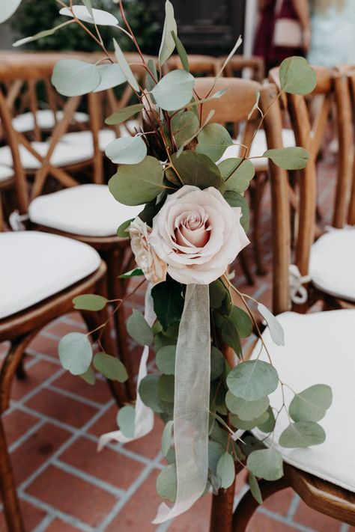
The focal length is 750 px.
Q1. Can you tell how far the chair back at (x=311, y=141) is from the camera? [centimetres] A rough figure will do. Leave out the unit.
A1. 161

Q2. please estimate depth for the eucalyptus leaf at (x=90, y=16)
[centimetres] A rough figure will do. Leave out the unit.
A2. 80

Q3. how far is the chair back at (x=311, y=141) from the eucalyptus leaf at (x=90, y=16) in real life
[centimetres] A rough figure will do. Leave out the unit.
A3. 89

Q4. Is distance camera to the blush pink rose at (x=197, y=235) smaller than 40 centimeters? (Y/N)
A4. N

Q5. Estimate how far the spot at (x=37, y=429) lies from the blush pink rose at (x=197, y=235) in the physical scene. [centimetres] A rough figure will do. Leave out the unit.
A5. 119

Q6. Tell me the distance from the viewpoint to the trailing ribbon at (x=191, y=401). [centimetres] A rough figure will do. Leave out the unit.
A6. 91

Q7. the spot at (x=335, y=271) or the spot at (x=184, y=441) nearer to camera
A7. spot at (x=184, y=441)

Q8. Need depth of the spot at (x=306, y=187) from the camera. [centimetres] A rough figure will do. Leave out the unit.
A8. 141

